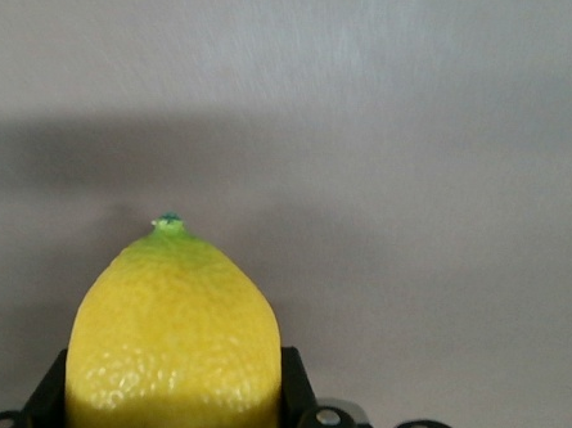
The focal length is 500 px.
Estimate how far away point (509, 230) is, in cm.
19.7
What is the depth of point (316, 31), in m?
0.18
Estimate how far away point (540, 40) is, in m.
0.18
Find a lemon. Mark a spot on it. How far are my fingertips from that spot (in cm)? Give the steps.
Where the fingertips would meet: pixel (180, 366), depth ≈ 16.4 cm
Lemon: pixel (174, 388), depth ≈ 11.2 cm
Forward = object depth - fingertip depth = 11.2 - 16.4 = -5.2 cm
Right of the fingertips ≈ 0.2 cm
Down from the fingertips ≈ -1.4 cm
Total distance = √(forward² + right² + down²) = √((-5.2)² + 0.2² + (-1.4)²) = 5.4 cm
